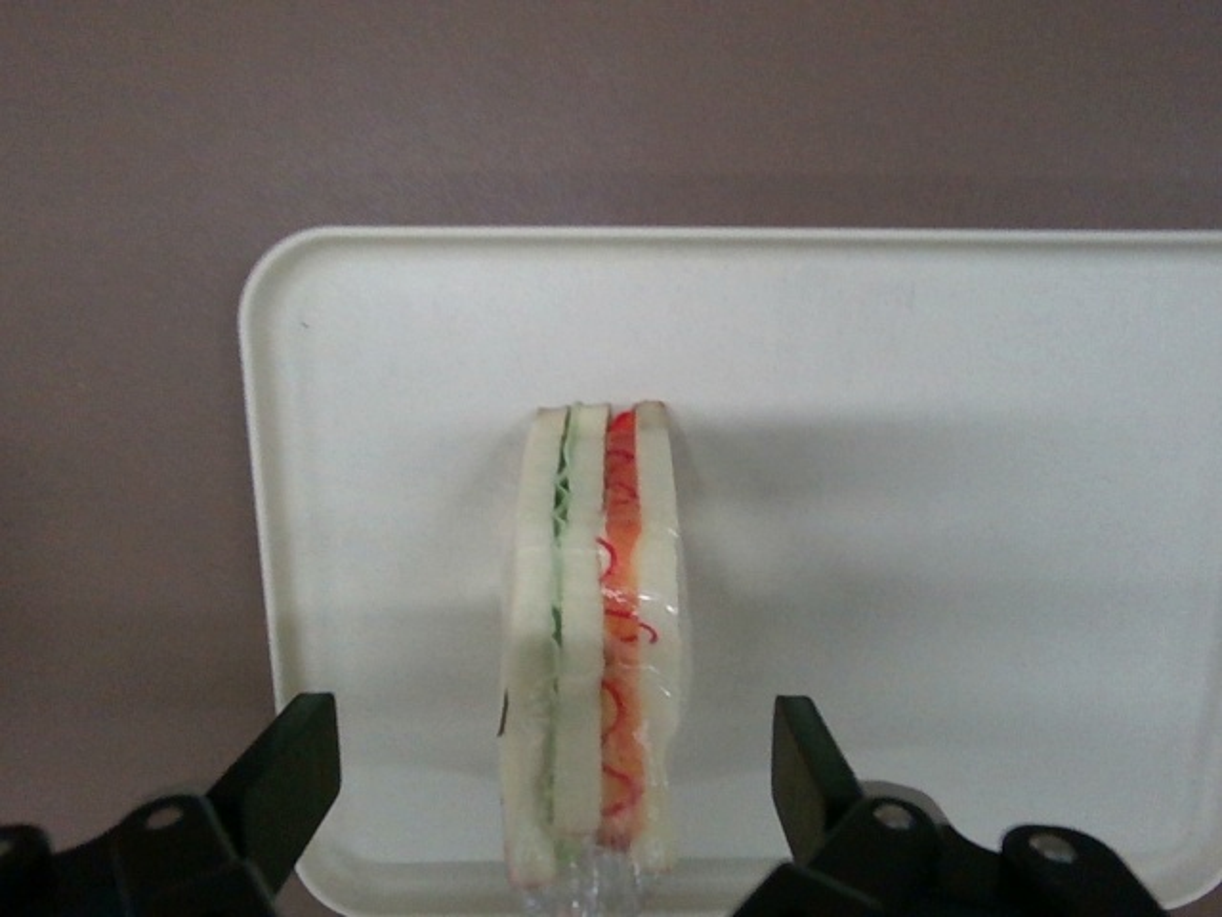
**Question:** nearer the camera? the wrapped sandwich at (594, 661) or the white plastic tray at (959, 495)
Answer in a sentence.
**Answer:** Pretty sure it's the wrapped sandwich.

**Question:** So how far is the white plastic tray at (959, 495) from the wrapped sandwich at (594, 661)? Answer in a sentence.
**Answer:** I get 16.0 cm.

